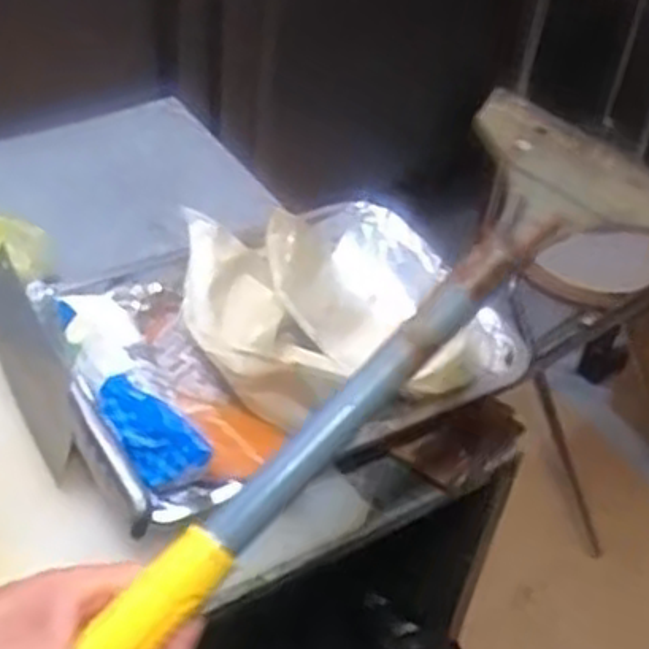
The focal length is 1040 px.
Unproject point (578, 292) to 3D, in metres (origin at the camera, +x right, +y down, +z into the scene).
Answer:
(0.365, -0.045, 1.484)

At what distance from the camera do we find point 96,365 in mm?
758

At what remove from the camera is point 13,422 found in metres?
0.786

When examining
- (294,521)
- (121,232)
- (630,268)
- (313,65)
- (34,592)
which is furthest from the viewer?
(313,65)

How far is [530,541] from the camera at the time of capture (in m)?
1.658

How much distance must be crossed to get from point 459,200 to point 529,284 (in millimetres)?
161

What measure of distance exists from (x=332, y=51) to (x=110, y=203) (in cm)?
67.4

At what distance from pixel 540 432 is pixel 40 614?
1.291m

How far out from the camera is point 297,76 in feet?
5.108

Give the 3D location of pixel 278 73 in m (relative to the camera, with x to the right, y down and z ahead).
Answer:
(-0.068, -0.371, 1.553)

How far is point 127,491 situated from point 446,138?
1004mm

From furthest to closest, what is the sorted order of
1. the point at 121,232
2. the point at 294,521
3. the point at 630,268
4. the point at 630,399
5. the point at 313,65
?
the point at 630,399, the point at 313,65, the point at 630,268, the point at 121,232, the point at 294,521

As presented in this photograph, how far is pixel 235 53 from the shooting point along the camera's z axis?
1552 millimetres

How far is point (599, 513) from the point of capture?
63.90 inches

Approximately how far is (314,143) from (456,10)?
0.311 meters

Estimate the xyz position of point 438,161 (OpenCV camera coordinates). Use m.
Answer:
(0.167, -0.239, 1.523)

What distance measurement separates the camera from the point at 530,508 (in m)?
1.656

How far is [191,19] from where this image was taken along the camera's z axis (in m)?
1.547

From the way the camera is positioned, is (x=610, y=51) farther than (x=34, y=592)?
Yes

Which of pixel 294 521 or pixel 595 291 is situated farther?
pixel 595 291

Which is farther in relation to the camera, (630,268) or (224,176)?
(630,268)

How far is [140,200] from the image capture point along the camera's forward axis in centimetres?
101.6

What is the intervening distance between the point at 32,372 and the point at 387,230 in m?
0.323
